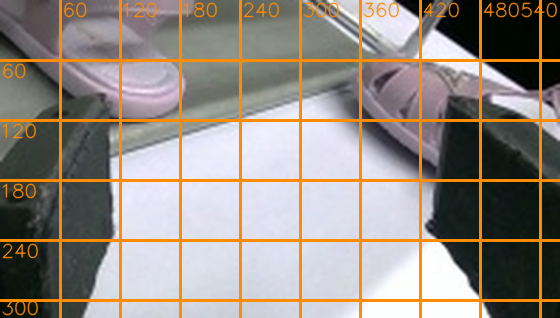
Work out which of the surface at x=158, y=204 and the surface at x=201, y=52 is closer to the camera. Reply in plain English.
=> The closer one is the surface at x=158, y=204.
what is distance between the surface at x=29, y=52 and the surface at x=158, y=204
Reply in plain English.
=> Roughly 82 mm.
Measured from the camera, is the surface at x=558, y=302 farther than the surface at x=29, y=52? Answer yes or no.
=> no
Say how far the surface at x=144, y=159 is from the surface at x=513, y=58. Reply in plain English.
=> Around 1183 mm, point to point.
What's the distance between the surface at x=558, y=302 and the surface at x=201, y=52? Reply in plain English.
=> I get 264 mm.
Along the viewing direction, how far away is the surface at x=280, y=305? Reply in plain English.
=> The camera is 217 mm from the surface at x=280, y=305.
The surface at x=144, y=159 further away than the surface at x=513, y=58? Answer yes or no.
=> no
